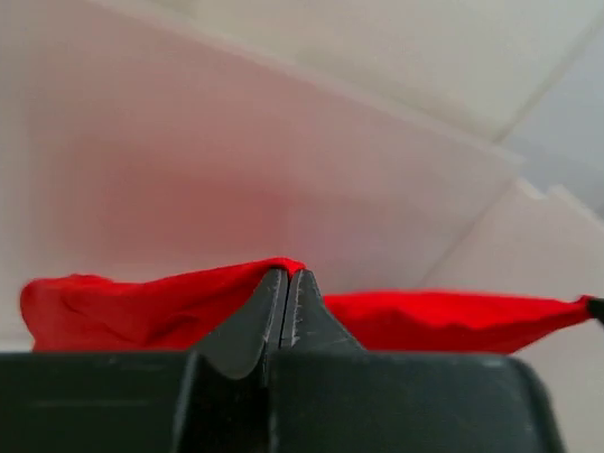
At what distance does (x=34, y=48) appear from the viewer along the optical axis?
0.427 m

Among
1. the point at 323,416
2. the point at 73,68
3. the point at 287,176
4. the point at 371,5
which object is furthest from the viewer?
the point at 287,176

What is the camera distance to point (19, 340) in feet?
2.246

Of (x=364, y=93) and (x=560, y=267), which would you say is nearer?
(x=364, y=93)

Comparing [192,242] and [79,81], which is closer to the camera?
[79,81]

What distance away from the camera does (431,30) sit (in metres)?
0.632

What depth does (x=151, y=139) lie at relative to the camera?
21.28 inches

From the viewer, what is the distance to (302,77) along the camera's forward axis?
1.855 feet

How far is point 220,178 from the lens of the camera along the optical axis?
62.3 cm

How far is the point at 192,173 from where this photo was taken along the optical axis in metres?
0.598

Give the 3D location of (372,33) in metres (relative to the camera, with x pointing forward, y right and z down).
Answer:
(0.599, 0.097, -0.264)

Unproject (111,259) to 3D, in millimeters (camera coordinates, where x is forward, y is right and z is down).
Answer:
(650, -281, 49)

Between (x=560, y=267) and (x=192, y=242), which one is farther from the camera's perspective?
(x=560, y=267)

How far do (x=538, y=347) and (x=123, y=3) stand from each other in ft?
2.874

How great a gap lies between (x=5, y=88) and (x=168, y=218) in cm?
25.7

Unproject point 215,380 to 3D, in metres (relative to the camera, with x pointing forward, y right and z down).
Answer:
(0.042, -0.008, 0.015)

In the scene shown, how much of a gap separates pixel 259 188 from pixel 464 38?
0.386 m

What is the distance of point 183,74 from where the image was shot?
500mm

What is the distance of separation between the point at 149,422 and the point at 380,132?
68.0 centimetres

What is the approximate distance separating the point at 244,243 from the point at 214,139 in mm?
217

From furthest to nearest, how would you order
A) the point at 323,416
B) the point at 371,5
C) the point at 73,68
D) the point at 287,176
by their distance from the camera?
the point at 287,176 > the point at 371,5 > the point at 73,68 > the point at 323,416

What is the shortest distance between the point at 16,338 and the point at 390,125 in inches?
26.26

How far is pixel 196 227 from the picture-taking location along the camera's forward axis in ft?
2.194
